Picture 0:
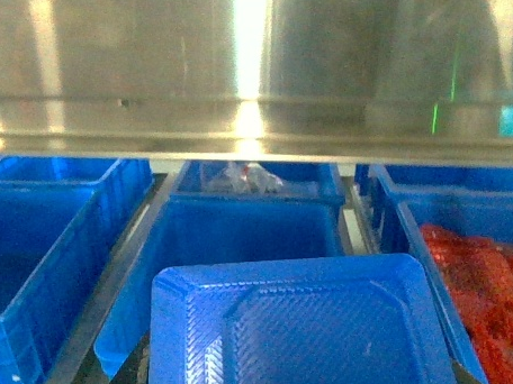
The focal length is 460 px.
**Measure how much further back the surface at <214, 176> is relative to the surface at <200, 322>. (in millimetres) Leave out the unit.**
1014

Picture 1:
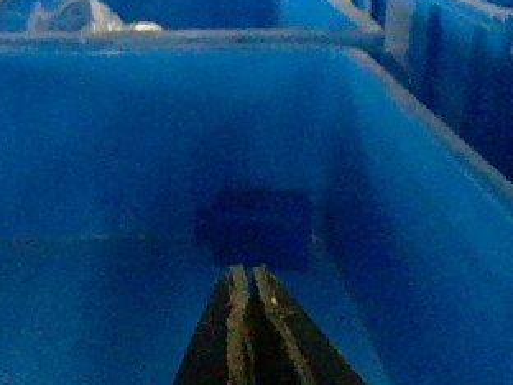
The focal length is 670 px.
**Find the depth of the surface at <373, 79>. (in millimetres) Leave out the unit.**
427

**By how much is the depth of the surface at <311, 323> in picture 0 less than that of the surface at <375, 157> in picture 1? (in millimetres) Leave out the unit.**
352

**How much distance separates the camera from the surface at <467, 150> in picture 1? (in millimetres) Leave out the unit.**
325

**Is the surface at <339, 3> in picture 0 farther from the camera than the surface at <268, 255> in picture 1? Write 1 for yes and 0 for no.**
0

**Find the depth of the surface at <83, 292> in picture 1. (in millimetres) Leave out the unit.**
471

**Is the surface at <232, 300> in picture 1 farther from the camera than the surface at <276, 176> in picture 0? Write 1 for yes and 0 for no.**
0

